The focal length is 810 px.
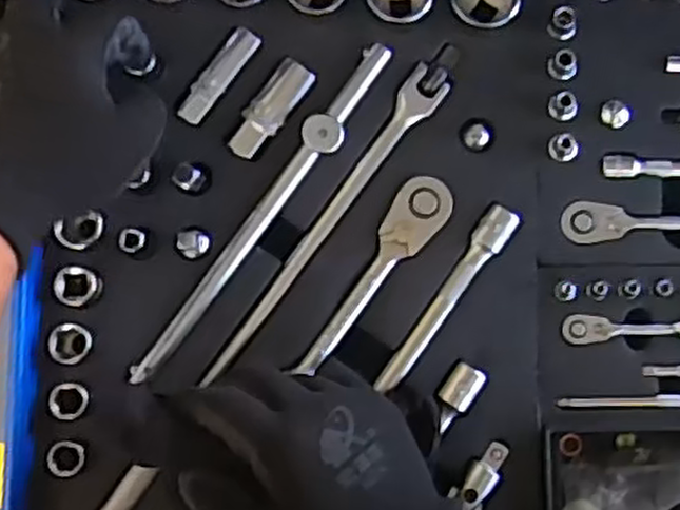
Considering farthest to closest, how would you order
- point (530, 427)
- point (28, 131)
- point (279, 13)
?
point (279, 13) > point (530, 427) > point (28, 131)

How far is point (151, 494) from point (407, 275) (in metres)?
0.192

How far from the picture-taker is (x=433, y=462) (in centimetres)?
45.9

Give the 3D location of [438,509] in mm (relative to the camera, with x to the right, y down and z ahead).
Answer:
(49, 127, 397)

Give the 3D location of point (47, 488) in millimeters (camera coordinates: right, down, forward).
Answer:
(-160, 132, 487)

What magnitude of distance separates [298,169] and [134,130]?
100 millimetres

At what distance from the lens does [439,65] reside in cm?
50.3

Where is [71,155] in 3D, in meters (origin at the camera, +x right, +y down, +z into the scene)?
(-0.127, -0.047, 0.427)

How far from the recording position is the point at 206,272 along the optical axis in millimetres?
500

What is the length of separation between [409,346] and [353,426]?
0.082 meters

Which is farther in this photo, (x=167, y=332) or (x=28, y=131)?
(x=167, y=332)

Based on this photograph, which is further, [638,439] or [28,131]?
[638,439]

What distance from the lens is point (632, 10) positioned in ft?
1.620

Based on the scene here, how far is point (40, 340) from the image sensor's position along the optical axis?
0.493 meters

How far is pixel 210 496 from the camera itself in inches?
16.37

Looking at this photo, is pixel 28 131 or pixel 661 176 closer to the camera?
pixel 28 131

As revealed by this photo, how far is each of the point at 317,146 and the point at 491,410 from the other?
186 mm

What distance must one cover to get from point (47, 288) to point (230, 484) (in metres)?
0.167

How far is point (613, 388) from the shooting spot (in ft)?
1.513

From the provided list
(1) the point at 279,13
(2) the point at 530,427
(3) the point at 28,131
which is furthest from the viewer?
(1) the point at 279,13

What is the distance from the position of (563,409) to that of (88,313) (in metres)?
0.279

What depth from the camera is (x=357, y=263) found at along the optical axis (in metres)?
0.489

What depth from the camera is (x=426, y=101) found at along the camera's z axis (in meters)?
0.500
